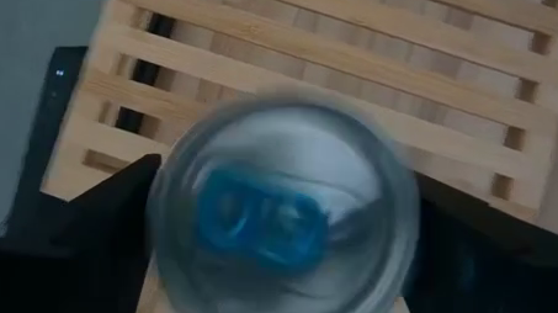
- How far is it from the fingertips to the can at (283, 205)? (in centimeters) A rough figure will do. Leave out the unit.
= 3
